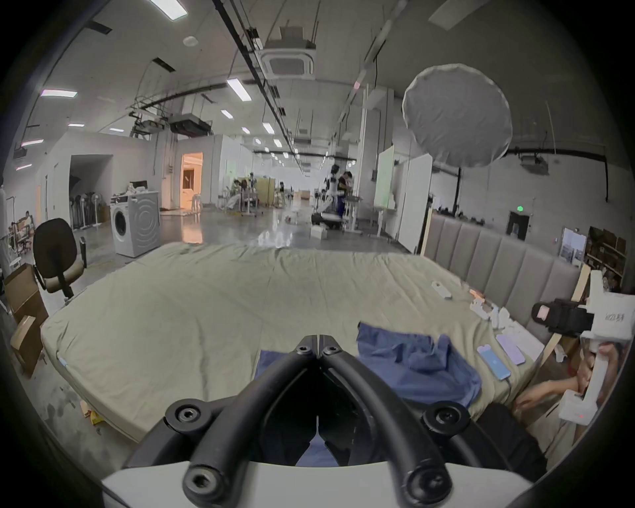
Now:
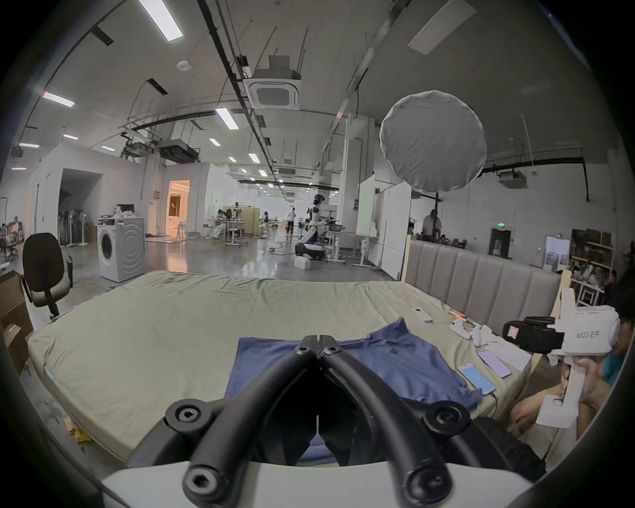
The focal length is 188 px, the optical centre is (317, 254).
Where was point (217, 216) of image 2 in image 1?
[232, 187]
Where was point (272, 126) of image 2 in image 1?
[286, 96]
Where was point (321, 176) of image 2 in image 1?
[338, 147]
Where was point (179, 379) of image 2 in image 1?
[195, 352]
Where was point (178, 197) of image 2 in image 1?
[191, 171]
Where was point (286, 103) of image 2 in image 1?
[301, 73]
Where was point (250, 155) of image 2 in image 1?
[264, 125]
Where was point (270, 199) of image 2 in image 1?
[285, 169]
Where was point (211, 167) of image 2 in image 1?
[225, 138]
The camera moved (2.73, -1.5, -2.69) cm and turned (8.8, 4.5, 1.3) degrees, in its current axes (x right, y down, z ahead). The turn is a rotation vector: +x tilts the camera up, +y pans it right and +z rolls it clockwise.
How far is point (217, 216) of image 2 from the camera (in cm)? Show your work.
In image 1: (232, 187)
Lens distortion: too large to triangulate
Depth by eye ≈ 643.9 cm
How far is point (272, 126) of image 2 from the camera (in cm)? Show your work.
In image 1: (286, 96)
Lens distortion: too large to triangulate
Depth by eye ≈ 665.5 cm
